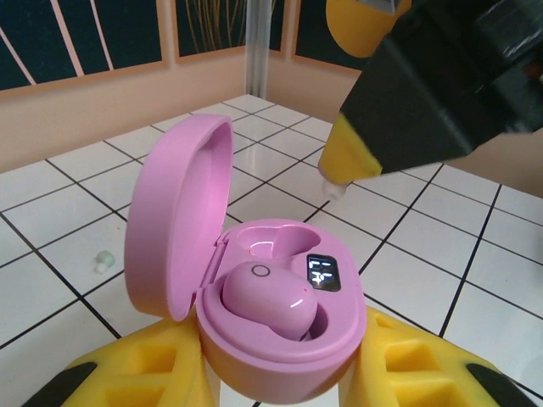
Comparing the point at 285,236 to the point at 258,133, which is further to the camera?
the point at 258,133

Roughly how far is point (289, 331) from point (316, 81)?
2.622 feet

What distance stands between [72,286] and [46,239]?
90 mm

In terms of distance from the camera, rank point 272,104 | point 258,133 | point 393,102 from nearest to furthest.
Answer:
point 393,102
point 258,133
point 272,104

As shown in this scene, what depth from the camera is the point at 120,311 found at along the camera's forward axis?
327 millimetres

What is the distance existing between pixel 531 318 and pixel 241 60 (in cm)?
76.0

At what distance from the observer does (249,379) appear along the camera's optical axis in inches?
2.57

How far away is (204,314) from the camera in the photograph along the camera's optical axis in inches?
2.85

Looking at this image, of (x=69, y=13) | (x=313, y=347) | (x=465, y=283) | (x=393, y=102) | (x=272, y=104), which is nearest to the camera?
(x=313, y=347)

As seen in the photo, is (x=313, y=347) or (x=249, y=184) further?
(x=249, y=184)

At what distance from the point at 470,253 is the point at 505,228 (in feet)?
0.32

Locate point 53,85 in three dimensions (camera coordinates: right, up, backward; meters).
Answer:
(-0.336, 0.187, -0.516)

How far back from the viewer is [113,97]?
0.60 metres

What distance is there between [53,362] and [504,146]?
2.452ft

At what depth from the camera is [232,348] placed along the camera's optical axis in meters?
0.07

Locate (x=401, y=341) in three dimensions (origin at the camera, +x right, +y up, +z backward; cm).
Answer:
(2.7, -2.8, -6.9)

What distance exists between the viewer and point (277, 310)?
0.224ft

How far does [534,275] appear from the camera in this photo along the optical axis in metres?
0.41

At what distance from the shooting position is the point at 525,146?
0.60m

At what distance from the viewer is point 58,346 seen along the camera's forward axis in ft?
0.96

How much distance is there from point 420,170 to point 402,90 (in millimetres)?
521

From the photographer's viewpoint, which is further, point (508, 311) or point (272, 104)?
point (272, 104)

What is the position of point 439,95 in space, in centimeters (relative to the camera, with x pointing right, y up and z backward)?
(6.7, 4.4, -13.2)
